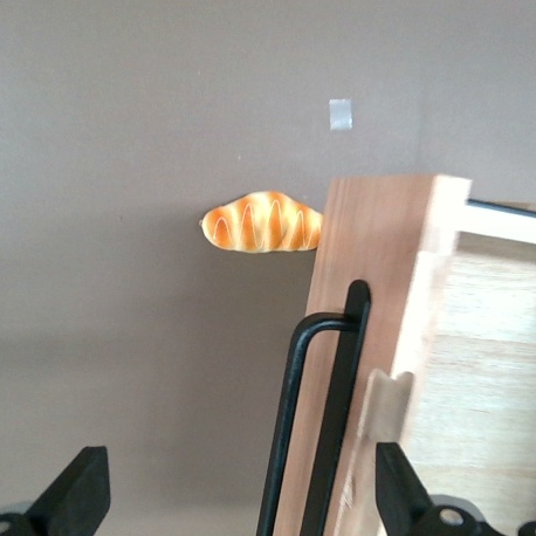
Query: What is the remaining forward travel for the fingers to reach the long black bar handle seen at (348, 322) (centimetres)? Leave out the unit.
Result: 7.9
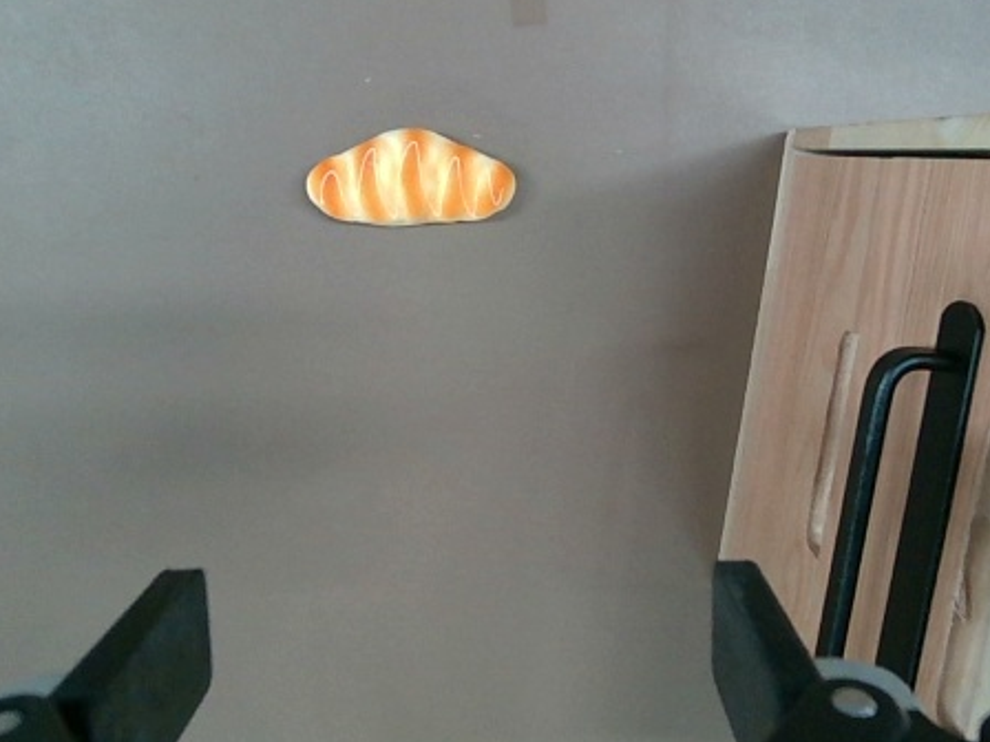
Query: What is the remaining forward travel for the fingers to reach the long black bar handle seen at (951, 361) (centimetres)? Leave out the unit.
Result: 16.8
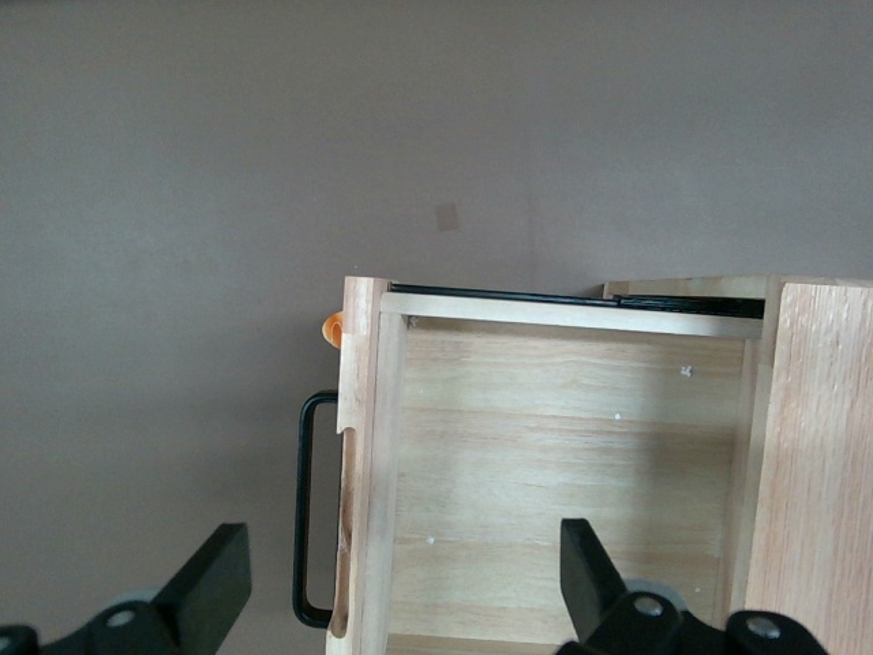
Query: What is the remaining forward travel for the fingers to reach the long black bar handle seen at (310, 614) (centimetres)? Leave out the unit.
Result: 18.1
